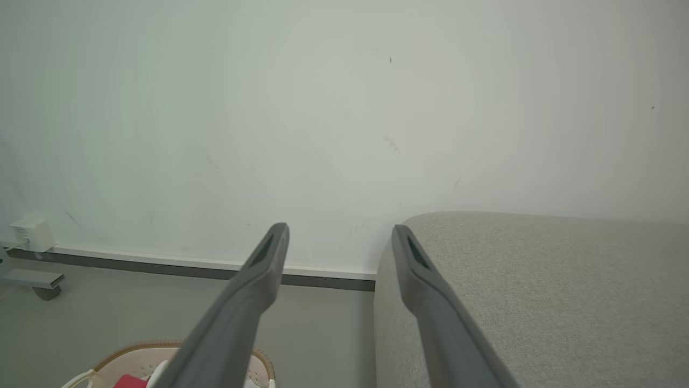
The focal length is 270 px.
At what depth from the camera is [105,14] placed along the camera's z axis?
498mm

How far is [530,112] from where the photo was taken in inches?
20.47

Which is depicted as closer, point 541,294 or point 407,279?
point 407,279

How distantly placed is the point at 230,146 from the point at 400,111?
1.284 ft

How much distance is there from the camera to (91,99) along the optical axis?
57.8 centimetres

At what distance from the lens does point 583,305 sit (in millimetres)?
259

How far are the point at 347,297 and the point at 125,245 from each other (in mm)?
682

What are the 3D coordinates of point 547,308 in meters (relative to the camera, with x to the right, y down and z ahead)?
(0.213, 0.097, 0.264)

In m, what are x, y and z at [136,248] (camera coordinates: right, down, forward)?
(-0.616, 0.099, 0.773)

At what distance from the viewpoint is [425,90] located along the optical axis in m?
0.520

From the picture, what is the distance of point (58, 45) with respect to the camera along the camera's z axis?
52.8cm

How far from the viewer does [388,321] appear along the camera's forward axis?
0.376m

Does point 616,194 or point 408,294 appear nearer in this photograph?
point 408,294

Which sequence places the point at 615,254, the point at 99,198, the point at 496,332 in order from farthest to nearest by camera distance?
the point at 99,198
the point at 615,254
the point at 496,332

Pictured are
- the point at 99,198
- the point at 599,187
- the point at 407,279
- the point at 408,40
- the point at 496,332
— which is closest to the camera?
the point at 407,279

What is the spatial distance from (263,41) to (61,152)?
616mm

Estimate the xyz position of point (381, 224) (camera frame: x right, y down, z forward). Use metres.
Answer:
(0.101, 0.025, 0.671)

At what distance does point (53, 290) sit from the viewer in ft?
2.233

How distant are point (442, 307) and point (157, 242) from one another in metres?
0.889

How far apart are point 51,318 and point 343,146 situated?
34.17 inches

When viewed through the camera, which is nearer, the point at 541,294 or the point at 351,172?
the point at 541,294

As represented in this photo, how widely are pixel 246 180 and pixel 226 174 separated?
1.90 inches

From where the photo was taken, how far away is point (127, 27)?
1.665ft
